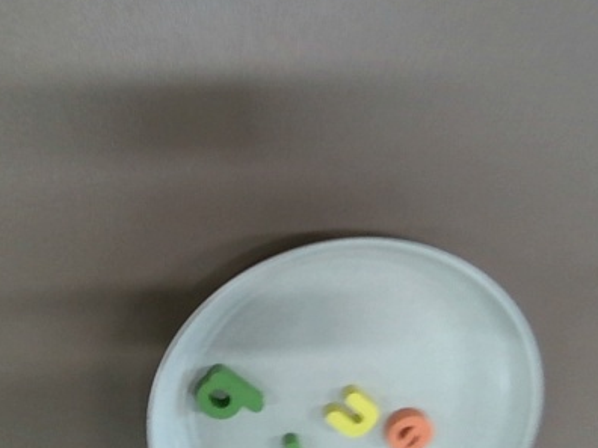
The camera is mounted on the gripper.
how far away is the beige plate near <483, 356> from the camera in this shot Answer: about 30.4 cm
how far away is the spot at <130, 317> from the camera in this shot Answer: about 28.4 cm
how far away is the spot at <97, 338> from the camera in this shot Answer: about 28.5 cm
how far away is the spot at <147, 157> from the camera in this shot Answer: about 26.5 cm
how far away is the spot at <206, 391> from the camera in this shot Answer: about 28.5 cm
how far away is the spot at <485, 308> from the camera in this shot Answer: about 29.0 cm
